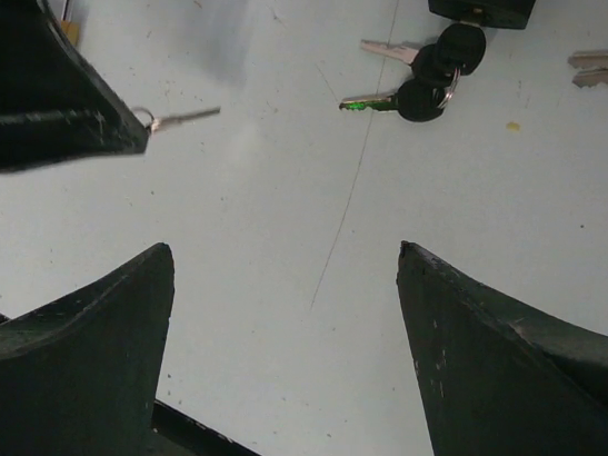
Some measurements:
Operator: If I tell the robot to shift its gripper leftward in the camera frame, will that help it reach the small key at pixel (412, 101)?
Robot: no
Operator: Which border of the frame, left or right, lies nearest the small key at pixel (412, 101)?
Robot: right
